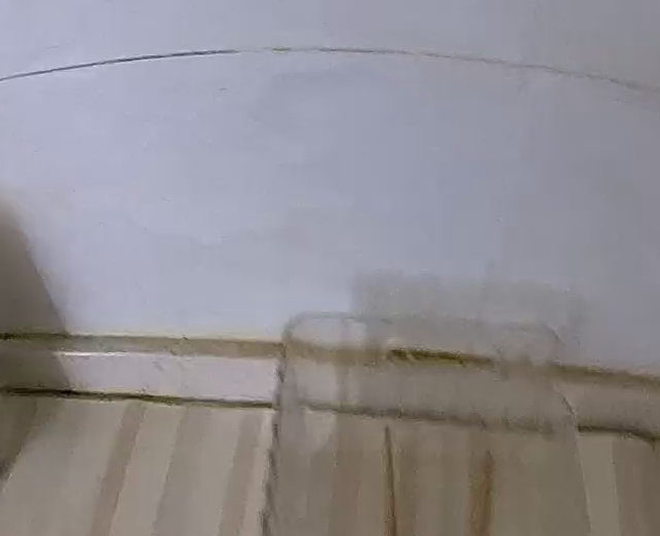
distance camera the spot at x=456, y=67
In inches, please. Close to 10.0 in.
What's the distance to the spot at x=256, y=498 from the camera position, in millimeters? Maybe 343 mm.
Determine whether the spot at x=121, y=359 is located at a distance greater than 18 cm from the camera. Yep
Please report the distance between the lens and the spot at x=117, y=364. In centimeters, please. About 38.3 cm from the camera.
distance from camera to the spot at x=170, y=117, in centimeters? Depth: 27.9 cm.
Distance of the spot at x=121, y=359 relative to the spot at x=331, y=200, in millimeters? The distance is about 175 mm.
